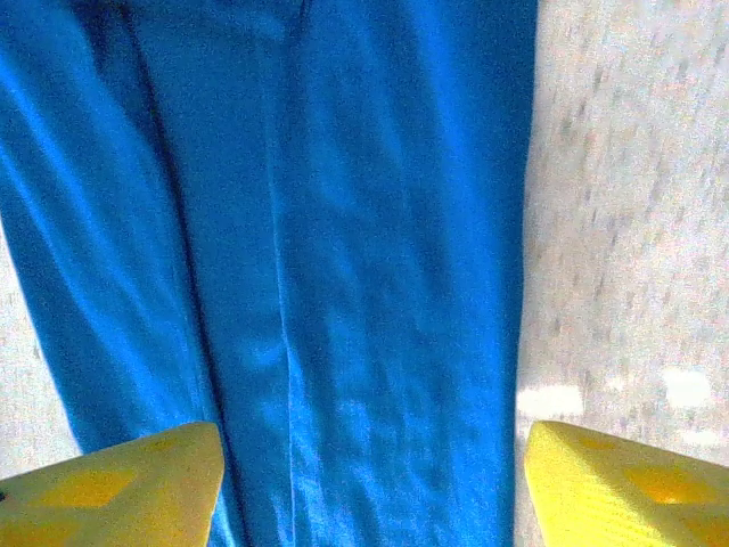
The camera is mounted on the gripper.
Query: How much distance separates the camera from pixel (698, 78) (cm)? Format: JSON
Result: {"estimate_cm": 12.5}
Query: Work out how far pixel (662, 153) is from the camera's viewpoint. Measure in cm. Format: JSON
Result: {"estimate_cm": 13.3}
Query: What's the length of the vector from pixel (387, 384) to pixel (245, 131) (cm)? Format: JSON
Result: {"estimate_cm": 11.4}
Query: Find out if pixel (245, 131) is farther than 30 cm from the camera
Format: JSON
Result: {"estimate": false}
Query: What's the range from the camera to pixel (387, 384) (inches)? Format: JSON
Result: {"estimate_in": 7.0}
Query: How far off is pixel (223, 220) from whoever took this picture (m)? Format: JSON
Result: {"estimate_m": 0.189}
